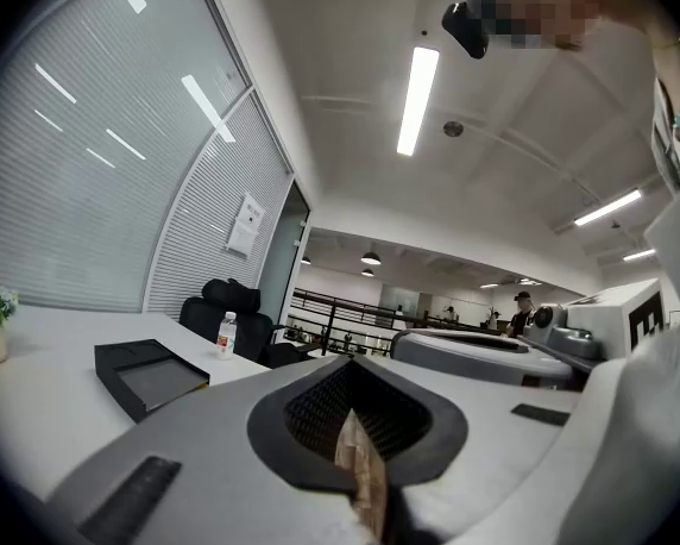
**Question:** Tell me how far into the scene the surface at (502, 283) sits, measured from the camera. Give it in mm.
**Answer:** roughly 4273 mm

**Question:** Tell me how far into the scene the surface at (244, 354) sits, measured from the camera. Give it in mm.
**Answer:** roughly 875 mm

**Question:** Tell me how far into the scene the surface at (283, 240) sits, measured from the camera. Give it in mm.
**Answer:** roughly 2773 mm

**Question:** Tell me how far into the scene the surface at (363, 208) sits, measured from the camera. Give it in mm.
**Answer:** roughly 3010 mm

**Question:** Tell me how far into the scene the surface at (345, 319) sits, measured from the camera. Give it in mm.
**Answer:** roughly 4416 mm

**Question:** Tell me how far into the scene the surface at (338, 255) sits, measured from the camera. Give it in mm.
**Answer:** roughly 4943 mm

